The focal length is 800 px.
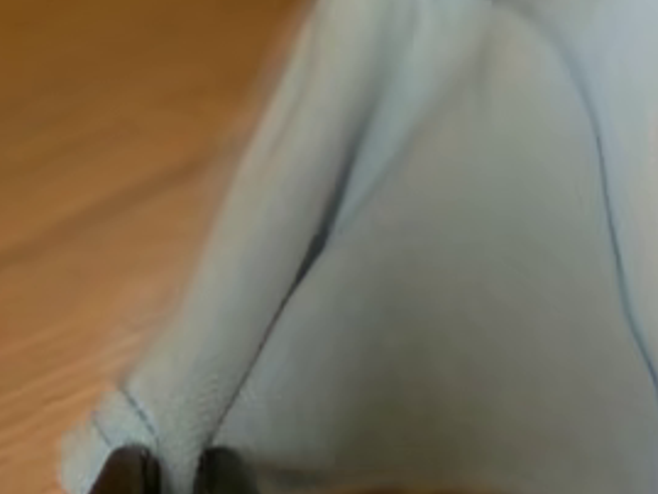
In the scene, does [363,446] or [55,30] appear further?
[55,30]

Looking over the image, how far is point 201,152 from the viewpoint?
252 millimetres

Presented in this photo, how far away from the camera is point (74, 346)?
0.237 metres

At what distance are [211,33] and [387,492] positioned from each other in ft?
0.500

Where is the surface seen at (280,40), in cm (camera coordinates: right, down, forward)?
(-1.7, -6.8, 26.1)

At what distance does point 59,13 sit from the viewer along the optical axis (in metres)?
0.260

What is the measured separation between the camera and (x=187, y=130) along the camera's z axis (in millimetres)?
253

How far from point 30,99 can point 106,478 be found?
0.662 ft

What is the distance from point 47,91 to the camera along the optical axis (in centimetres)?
25.4

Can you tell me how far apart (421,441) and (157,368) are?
78mm

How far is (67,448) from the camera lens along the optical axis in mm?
231

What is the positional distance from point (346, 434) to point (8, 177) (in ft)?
0.437

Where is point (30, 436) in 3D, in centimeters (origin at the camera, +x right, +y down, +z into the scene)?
(-9.0, 5.8, 23.1)

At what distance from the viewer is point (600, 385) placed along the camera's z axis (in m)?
0.238

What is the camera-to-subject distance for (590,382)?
237 millimetres

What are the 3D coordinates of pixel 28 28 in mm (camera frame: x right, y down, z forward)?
(-104, -76, 259)

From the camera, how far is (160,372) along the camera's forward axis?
235 millimetres

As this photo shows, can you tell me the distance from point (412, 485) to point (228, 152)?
0.366ft

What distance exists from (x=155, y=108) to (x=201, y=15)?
0.036 m

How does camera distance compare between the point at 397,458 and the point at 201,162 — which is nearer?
the point at 397,458
